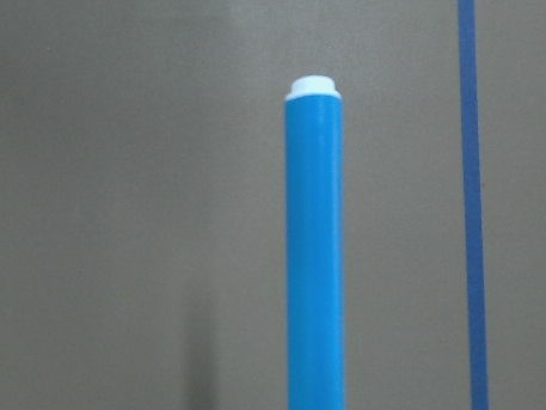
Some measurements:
> Is the point at (x=529, y=355) further away from the camera than the point at (x=338, y=191)?
Yes.
> Is the blue pen at (x=316, y=289) further away from the camera than the point at (x=281, y=142)?
No.
> i need the depth for the point at (x=513, y=330)
31.3 centimeters.
> How far from the camera would you say the point at (x=479, y=227) is?
31.7 centimeters.
> Can you measure the blue pen at (x=316, y=289) to the point at (x=479, y=227)?
22.1 centimeters.
> Tell me the distance from the viewpoint to the point at (x=480, y=38).
32.9 centimeters.
> distance camera the point at (x=20, y=316)
29.0 centimeters.
